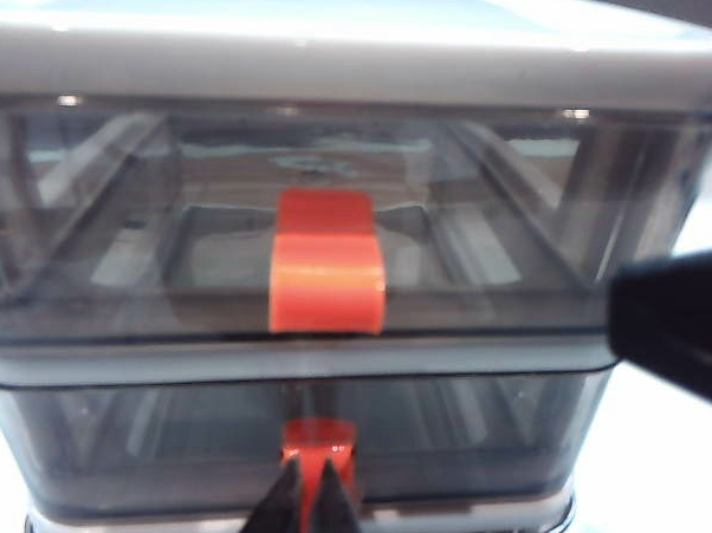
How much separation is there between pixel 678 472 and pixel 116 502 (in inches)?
8.01

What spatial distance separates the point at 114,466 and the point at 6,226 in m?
0.049

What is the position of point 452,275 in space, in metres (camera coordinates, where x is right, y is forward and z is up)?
(0.019, 0.106, -0.002)

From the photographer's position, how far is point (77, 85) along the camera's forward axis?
82mm

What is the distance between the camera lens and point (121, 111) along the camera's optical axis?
0.088 metres

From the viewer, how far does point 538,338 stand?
11.0 centimetres

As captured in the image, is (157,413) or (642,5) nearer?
(157,413)

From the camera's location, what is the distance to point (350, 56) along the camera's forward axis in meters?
0.080

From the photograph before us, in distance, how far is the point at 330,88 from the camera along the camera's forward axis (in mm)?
82

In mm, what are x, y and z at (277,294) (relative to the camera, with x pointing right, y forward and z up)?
(-13, 87, -5)

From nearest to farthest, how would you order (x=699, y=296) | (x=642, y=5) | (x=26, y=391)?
(x=699, y=296) < (x=26, y=391) < (x=642, y=5)

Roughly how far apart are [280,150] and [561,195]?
0.165 ft

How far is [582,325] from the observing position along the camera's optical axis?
4.24 inches

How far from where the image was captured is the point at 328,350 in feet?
0.351

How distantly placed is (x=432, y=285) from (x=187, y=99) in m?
0.056

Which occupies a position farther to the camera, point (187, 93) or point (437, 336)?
point (437, 336)

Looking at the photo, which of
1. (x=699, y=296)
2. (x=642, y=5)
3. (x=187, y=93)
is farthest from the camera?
(x=642, y=5)

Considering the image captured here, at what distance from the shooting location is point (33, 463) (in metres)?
0.109

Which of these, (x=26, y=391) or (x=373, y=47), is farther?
(x=26, y=391)

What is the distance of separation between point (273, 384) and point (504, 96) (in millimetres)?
69

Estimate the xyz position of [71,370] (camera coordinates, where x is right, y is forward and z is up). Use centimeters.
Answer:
(-5.5, 10.6, -2.0)

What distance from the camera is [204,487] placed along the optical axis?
11.2 centimetres

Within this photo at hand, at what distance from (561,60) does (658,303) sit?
0.039 metres
